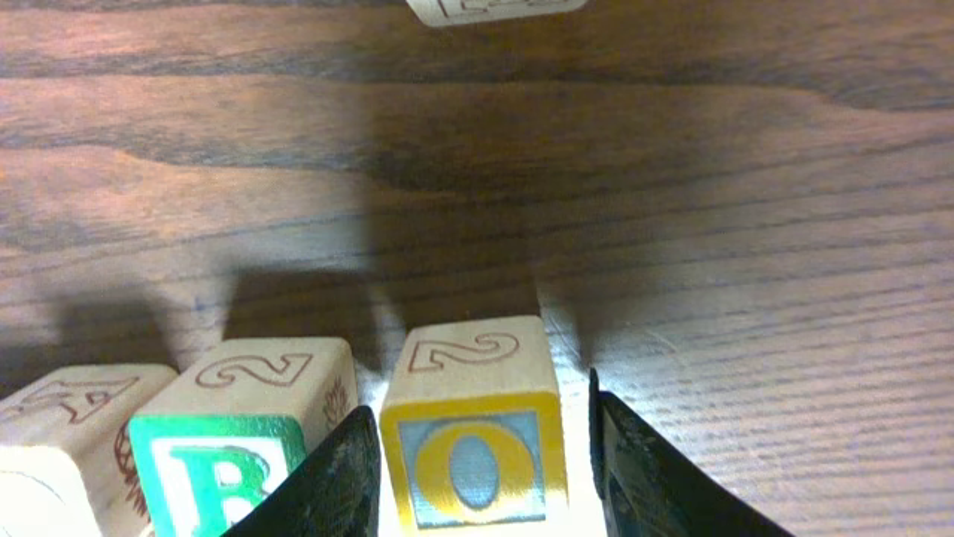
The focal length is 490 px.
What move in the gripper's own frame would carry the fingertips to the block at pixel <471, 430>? Right: 0.0 centimetres, up: 1.3 centimetres, back: 1.1 centimetres
